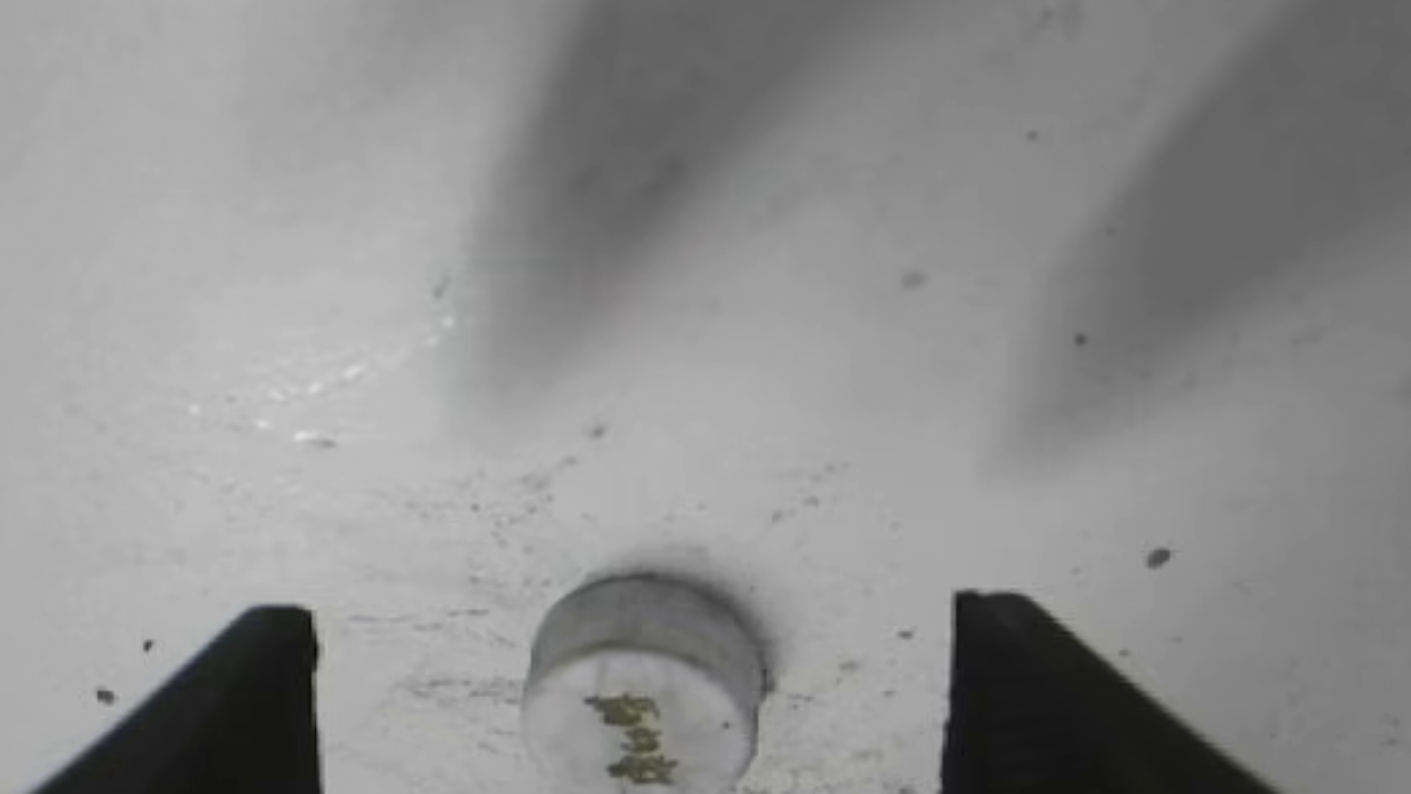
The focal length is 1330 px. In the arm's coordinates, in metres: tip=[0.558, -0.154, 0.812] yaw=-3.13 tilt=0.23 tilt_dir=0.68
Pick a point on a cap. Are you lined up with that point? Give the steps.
Cap: at (643, 686)
Spot straight below the gripper: (688, 474)
Error right in the picture: about -0.003 m
Error up in the picture: about -0.023 m
Picture right, in the arm's axes = (cos(yaw), sin(yaw)) = (cos(-3.13), sin(-3.13)) = (-1.000, -0.012)
Picture up, in the arm's axes = (-sin(yaw), cos(yaw)) = (0.012, -1.000)
Move = error right * picture right + error up * picture up = -0.003 * (-1.000, -0.012) + (-0.023) * (0.012, -1.000) = (0.003, 0.023) m
Goal = tip + move = (0.558, -0.154) + (0.003, 0.023) = (0.561, -0.131) m
Distance to move = sqrt(0.003^2 + 0.023^2) = 0.023 m
Lined up (within 0.02 m)? 0.023 >= 0.02, so no
